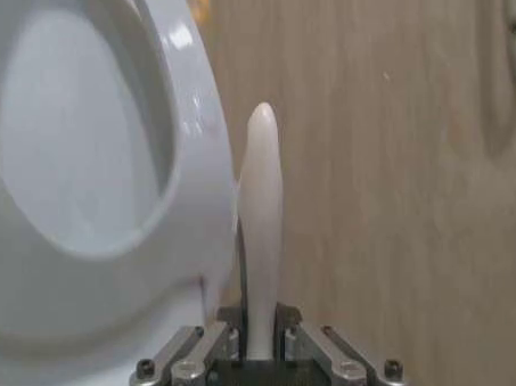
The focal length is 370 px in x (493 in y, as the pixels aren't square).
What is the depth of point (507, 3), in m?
0.54
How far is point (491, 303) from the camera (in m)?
0.56
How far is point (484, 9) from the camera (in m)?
0.56
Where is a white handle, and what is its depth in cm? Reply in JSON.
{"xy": [263, 220], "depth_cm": 17.7}
